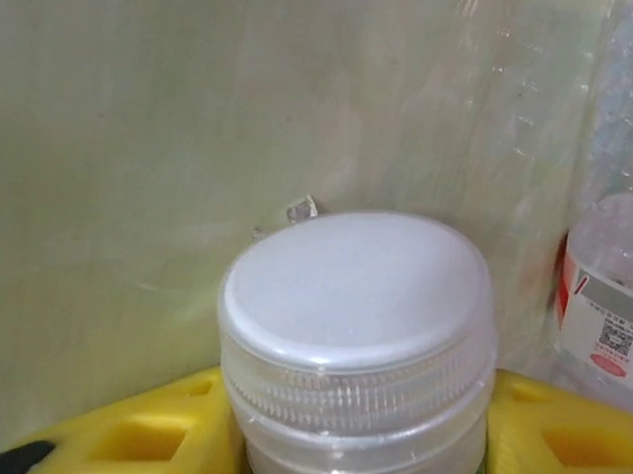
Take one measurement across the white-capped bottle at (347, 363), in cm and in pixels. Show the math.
Actual span ≈ 3.7 cm
Edge pixels: (222, 363), (495, 363)
Span in pixels = 495 - 222 = 273 px
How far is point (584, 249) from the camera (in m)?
0.191
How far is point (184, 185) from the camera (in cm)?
7.2
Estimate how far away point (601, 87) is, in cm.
17.3
